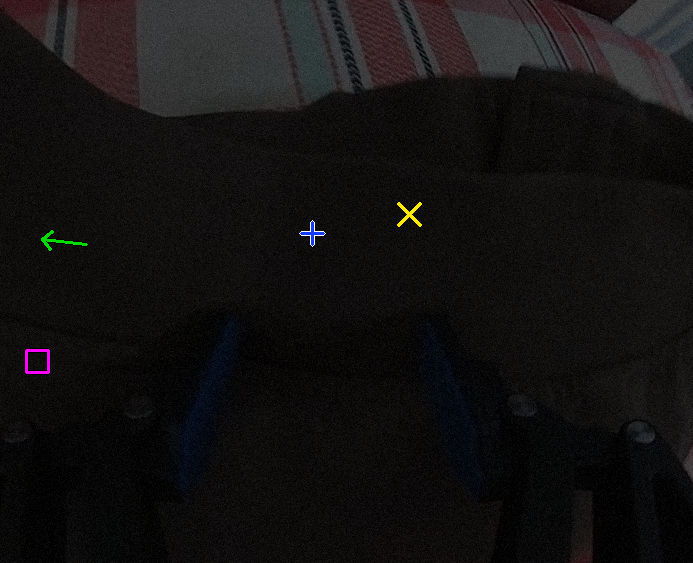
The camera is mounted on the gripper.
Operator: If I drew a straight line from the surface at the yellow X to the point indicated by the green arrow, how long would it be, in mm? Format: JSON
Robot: {"value_mm": 116}
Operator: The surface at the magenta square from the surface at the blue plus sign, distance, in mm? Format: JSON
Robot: {"value_mm": 96}
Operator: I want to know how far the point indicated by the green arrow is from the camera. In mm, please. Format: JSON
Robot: {"value_mm": 105}
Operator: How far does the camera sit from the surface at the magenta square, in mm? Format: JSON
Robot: {"value_mm": 104}
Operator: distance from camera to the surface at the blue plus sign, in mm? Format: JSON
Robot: {"value_mm": 131}
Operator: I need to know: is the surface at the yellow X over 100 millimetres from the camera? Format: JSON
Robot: {"value": true}
